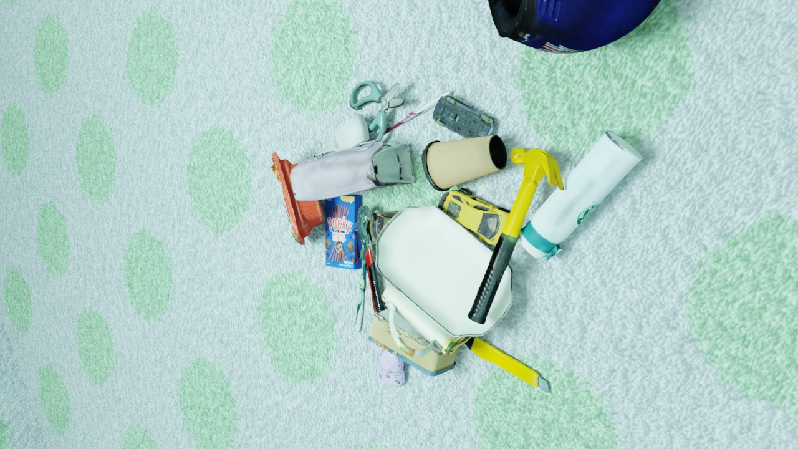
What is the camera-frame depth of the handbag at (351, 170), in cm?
110.6
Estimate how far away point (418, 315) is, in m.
0.989
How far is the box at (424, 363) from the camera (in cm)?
109.1
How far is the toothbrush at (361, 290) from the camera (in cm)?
121.1
